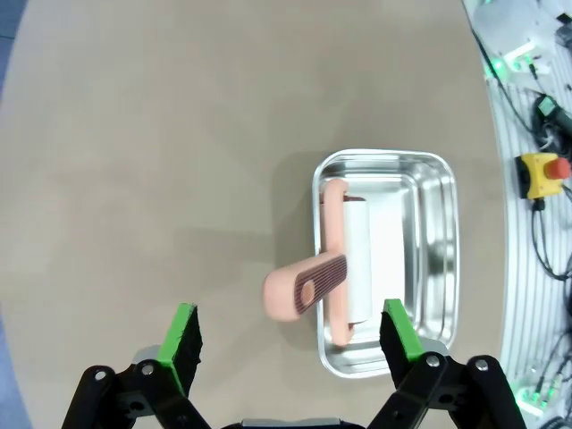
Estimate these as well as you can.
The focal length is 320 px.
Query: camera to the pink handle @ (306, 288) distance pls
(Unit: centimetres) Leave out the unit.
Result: 16.1
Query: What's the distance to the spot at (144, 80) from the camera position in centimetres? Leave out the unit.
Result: 28.1
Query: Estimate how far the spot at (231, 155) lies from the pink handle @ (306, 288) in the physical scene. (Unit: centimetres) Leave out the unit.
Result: 16.9
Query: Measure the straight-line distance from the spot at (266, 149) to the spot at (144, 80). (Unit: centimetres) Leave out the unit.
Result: 14.3
